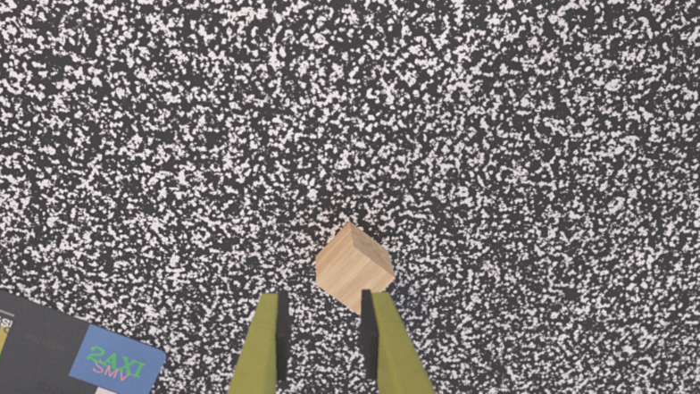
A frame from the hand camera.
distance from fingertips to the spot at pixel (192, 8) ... 10.2 cm.
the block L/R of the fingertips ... Right.
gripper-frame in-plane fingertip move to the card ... Left 11.1 cm, down 6.1 cm.
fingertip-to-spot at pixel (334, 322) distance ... 8.8 cm.
